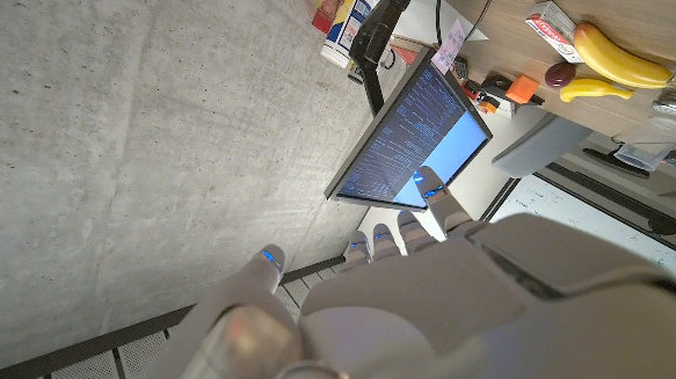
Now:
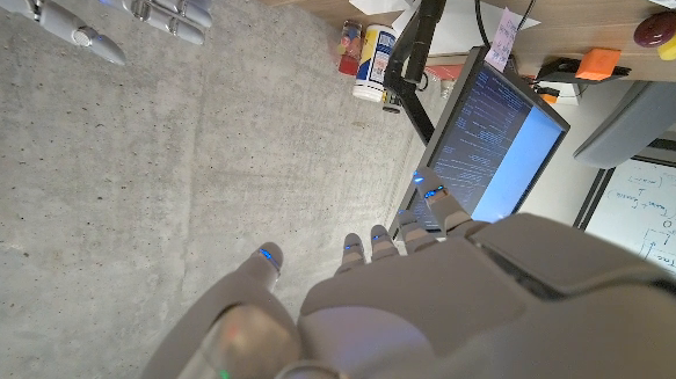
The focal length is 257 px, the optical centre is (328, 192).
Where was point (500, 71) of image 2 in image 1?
[442, 73]
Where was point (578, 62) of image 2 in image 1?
[510, 82]
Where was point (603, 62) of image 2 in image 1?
[526, 88]
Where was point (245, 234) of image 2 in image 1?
[187, 168]
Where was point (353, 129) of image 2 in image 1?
[316, 88]
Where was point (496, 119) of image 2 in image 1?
[433, 115]
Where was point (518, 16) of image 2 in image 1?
[470, 26]
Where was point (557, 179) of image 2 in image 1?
[479, 178]
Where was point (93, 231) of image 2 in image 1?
[4, 127]
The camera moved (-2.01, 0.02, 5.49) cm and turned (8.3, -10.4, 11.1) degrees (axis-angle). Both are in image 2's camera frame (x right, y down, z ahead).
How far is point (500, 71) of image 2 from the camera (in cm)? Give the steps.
In image 1: (442, 73)
Lens distortion: small, but non-square pixels can throw off triangulation
Depth by eye ≈ 48.7 cm
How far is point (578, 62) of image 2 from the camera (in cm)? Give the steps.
In image 1: (510, 82)
Lens distortion: small, but non-square pixels can throw off triangulation
Depth by eye ≈ 74.3 cm
